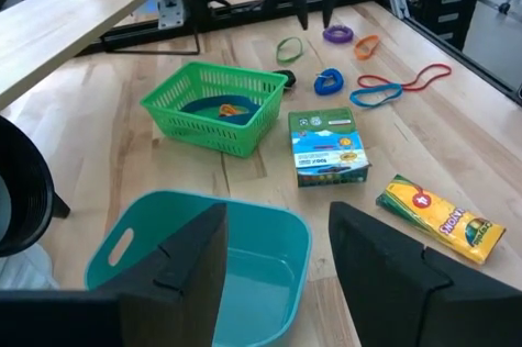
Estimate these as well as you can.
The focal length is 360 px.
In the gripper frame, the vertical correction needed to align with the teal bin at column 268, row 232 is 10.4 cm down.
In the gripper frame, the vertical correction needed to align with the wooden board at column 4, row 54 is 2.7 cm up.
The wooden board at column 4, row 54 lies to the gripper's left.
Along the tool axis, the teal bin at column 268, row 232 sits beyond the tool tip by 15.3 cm.
